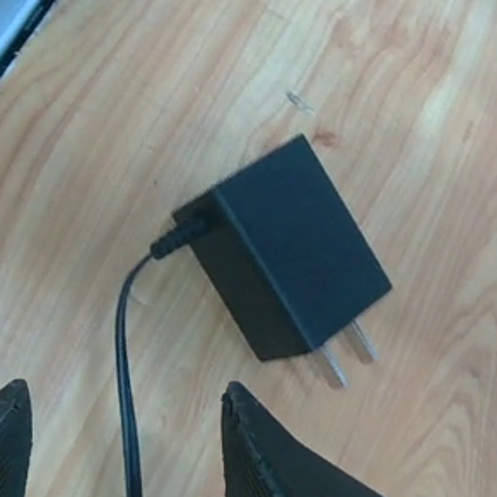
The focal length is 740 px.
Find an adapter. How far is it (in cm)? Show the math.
Pixel: (284, 251)
Endpoints: (236, 172), (334, 335)
Size in pixels = sqrt((334 - 236)^2 + (335 - 172)^2) = 190 px
True size ≈ 4.9 cm
Distance from the camera = focal length * true size / size in pixels = 740 * 4.9 / 190 = 19.1 cm
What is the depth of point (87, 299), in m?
0.19
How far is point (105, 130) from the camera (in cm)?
19.7
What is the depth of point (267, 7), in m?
0.23
